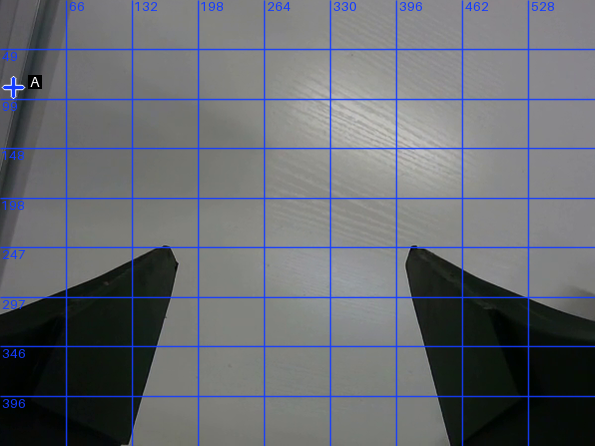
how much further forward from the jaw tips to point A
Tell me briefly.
11.5 cm or so.
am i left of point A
no
